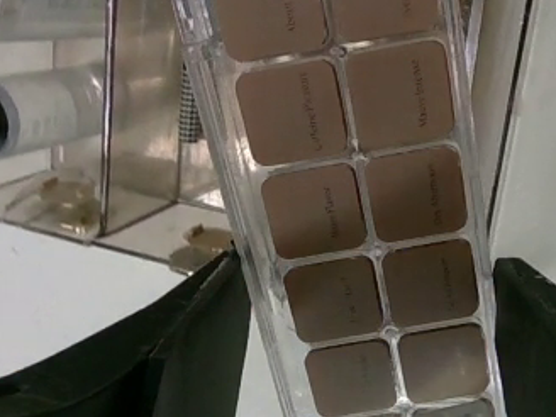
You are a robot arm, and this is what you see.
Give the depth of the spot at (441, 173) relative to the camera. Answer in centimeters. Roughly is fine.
13 centimeters
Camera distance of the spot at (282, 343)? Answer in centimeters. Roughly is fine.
15 centimeters
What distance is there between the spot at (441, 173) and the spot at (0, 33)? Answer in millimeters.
190 millimeters
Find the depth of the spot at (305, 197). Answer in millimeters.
131 millimeters
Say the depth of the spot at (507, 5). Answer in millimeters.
260 millimeters
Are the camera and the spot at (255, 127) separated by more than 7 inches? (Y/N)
N
